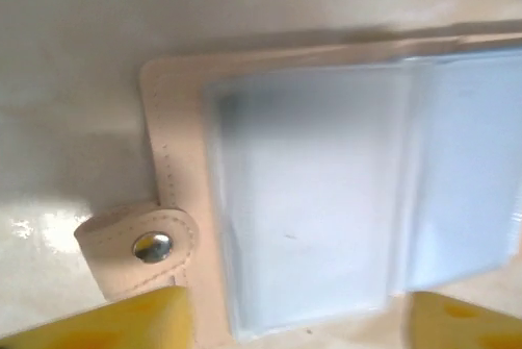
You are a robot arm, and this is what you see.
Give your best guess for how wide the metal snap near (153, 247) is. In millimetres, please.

Just about 11 mm.

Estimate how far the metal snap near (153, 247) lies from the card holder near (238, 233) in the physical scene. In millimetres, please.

That's roughly 27 mm.

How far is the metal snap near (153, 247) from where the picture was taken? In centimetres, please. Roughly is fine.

Its depth is about 11 cm.

